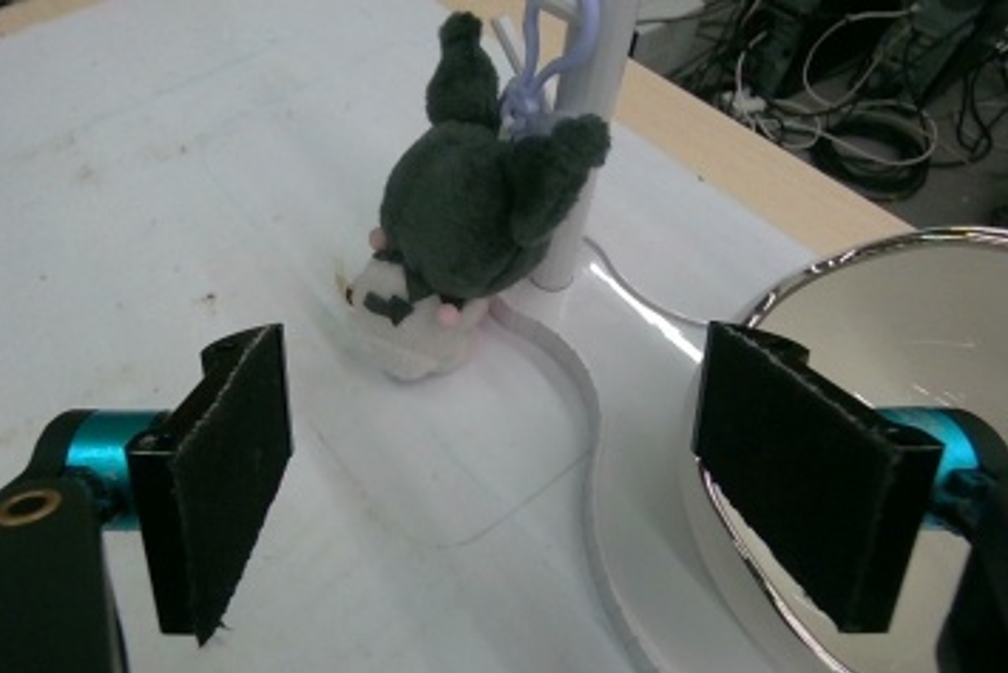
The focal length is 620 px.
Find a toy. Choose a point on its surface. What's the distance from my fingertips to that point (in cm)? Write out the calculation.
Where the fingertips would meet: pixel (476, 376), depth ≈ 11.2 cm
Toy: pixel (481, 191), depth ≈ 19.6 cm
Ahead = object depth - fingertip depth = 19.6 - 11.2 = 8.4 cm
Right of the fingertips ≈ 0.8 cm
Down from the fingertips ≈ -5.4 cm
Distance = √(ahead² + right² + down²) = √(8.4² + 0.8² + (-5.4)²) = 10.0 cm
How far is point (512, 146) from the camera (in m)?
0.195
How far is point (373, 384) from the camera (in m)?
0.264
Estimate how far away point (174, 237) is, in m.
0.315
